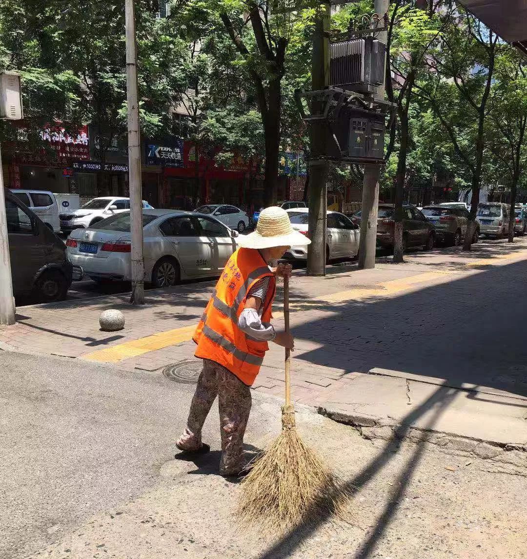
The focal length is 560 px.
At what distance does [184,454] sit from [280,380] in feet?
5.93

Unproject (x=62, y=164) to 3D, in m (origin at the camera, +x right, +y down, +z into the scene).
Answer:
(-9.56, -5.46, 26.47)

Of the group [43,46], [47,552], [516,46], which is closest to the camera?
[47,552]

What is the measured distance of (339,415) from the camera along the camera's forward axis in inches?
184

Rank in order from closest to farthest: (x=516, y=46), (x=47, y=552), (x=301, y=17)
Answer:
(x=47, y=552), (x=516, y=46), (x=301, y=17)

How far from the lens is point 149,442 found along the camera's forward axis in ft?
13.6

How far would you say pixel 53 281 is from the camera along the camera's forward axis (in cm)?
920

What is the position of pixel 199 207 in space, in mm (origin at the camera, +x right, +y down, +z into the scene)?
(-3335, -3782, 29125)

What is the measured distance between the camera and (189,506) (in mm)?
3285

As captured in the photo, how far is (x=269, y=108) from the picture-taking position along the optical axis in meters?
12.5

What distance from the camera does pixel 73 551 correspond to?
2.81m

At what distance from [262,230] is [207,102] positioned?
27.2 metres

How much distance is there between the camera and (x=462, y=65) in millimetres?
19328

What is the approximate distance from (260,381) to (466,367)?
2.20m

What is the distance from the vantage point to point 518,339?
7086mm

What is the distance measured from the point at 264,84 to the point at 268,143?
27.3ft

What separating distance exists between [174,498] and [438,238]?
66.9 feet

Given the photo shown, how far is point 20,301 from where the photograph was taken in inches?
371

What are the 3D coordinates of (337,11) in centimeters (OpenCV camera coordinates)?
(230, -831, 1728)

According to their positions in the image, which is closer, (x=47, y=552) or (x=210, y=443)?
(x=47, y=552)

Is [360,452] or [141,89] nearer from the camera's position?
[360,452]

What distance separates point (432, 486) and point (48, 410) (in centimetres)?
310

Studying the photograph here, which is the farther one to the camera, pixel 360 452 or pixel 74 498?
pixel 360 452
